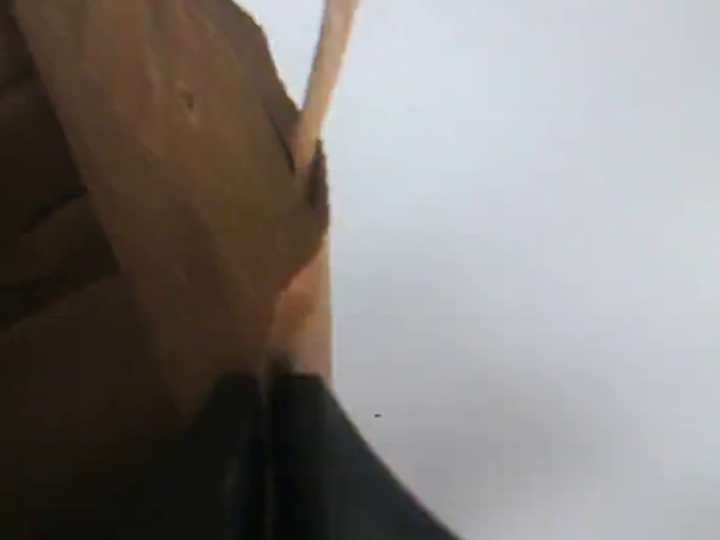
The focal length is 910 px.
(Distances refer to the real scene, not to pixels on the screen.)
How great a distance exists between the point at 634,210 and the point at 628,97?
5.2 centimetres

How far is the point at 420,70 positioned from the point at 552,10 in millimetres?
65

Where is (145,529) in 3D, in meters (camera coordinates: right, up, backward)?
(-0.018, -0.022, -0.078)

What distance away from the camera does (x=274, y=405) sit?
10.8 cm

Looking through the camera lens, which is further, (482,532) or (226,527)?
(482,532)

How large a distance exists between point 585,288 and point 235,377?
272 mm

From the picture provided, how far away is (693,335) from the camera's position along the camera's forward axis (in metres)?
0.357

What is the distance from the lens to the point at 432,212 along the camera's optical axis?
1.261 feet

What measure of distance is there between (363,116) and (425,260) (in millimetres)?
74

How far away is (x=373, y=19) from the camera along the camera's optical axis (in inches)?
16.58

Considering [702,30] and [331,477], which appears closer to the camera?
[331,477]

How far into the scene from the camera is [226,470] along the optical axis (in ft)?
0.293

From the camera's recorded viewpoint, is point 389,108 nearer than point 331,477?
No

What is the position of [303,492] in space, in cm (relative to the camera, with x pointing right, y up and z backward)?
(-0.5, -2.1, -8.9)

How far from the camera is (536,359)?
14.09 inches

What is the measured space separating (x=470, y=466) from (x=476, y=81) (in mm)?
166

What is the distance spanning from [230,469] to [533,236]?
0.300 m

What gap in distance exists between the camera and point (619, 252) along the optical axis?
0.371 meters

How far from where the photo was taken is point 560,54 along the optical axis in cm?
40.7

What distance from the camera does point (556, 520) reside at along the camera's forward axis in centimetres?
33.6

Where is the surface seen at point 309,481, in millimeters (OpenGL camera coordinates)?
(-5, -20, -90)
